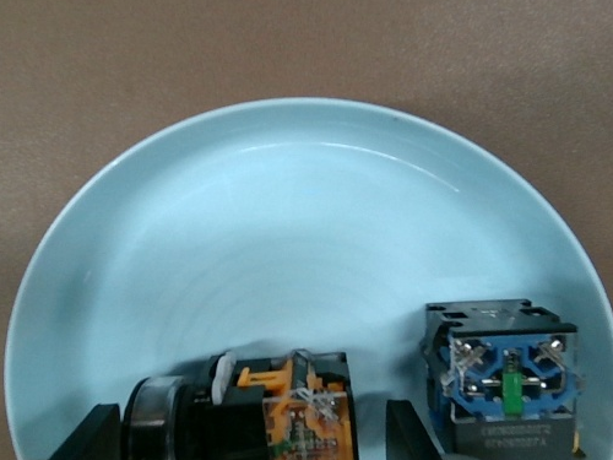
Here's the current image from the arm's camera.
camera depth of the orange switch near (258, 426) ... 0.130 meters
the blue switch near (504, 390) camera depth ... 0.127 meters
measured depth of the blue plate near (305, 243) ... 0.150 meters
the surface at (586, 402) camera range ... 0.142 meters
camera range to the surface at (10, 221) ... 0.155 meters
camera depth of the surface at (57, 422) ... 0.154 meters
estimated 3D distance, the orange switch near (258, 426) to the blue switch near (504, 390) ... 0.067 meters
the surface at (242, 389) distance to camera ... 0.136 meters
